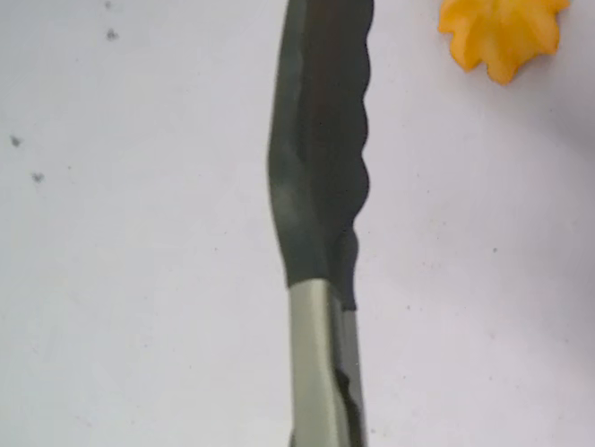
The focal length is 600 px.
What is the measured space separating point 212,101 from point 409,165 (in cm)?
7.3

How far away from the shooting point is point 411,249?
194 millimetres

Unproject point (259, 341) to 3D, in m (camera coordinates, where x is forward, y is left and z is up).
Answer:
(0.206, 0.010, -0.035)

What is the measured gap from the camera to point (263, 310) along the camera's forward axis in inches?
8.18

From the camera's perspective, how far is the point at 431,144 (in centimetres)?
19.9

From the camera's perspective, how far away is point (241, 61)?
22.9 centimetres

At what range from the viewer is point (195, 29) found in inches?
9.35

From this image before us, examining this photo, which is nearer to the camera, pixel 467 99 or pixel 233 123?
pixel 467 99

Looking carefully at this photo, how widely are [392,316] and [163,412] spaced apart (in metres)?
0.079

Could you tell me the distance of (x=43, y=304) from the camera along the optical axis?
23.5cm

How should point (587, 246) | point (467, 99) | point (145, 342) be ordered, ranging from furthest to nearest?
1. point (145, 342)
2. point (467, 99)
3. point (587, 246)

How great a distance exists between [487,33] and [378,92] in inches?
1.63

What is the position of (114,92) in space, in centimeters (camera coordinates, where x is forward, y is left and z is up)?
(24.3, 5.9, 4.2)

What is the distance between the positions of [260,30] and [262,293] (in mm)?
86

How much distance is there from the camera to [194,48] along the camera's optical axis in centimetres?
23.6

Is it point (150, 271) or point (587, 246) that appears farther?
point (150, 271)

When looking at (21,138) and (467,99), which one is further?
(21,138)

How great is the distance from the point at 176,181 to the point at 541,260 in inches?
4.95

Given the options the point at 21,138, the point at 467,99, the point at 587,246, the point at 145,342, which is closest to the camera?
the point at 587,246

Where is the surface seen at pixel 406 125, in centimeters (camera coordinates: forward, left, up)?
(20.3, -3.7, 3.1)

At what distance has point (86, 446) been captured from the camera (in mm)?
220

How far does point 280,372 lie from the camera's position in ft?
0.661

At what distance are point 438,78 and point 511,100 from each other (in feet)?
0.085
